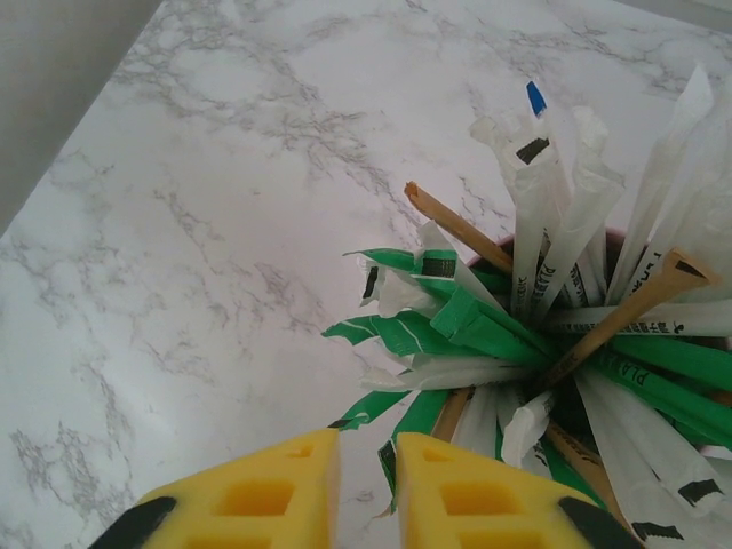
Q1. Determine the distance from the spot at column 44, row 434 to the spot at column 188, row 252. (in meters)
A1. Roughly 0.212 m in a straight line.

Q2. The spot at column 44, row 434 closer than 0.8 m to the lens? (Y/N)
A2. Y

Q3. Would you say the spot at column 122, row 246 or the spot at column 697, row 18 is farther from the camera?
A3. I'd go with the spot at column 122, row 246.

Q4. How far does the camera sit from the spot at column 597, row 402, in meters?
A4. 0.163 m from the camera.

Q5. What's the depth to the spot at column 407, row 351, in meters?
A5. It's about 0.130 m away.

